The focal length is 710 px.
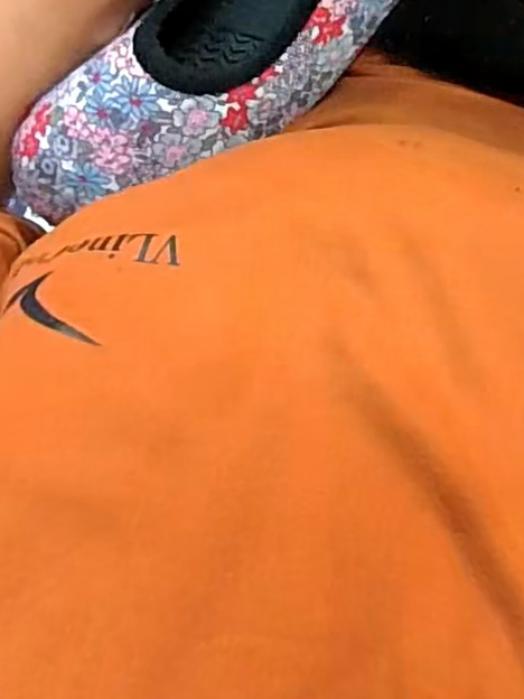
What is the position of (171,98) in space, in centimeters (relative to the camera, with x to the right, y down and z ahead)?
(-3.4, -9.3, 25.5)

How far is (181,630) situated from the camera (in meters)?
0.18

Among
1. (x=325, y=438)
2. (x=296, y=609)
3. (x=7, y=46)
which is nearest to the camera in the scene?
(x=296, y=609)

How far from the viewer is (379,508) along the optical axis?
193 mm

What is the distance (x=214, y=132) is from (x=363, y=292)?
100mm

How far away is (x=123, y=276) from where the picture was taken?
20.8 centimetres

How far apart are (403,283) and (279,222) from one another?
0.04 metres

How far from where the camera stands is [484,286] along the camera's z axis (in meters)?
0.22

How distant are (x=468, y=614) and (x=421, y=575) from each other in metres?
0.01

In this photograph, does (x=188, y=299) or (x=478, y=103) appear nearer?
(x=188, y=299)

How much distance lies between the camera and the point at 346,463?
0.648ft

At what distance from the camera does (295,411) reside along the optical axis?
0.661ft

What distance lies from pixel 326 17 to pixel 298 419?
0.15m

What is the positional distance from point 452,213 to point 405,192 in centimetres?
1.8

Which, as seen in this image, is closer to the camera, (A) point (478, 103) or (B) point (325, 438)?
(B) point (325, 438)

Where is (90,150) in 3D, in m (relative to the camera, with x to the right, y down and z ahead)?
(-0.065, -0.076, 0.272)

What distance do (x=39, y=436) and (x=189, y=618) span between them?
0.176ft

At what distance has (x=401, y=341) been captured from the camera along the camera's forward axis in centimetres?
21.3

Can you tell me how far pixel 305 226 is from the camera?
21.8cm

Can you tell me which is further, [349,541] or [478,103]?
[478,103]

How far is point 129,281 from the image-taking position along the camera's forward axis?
8.18 inches

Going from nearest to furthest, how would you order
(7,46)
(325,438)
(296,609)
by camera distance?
1. (296,609)
2. (325,438)
3. (7,46)

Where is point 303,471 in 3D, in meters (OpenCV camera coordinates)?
(0.012, 0.029, 0.196)
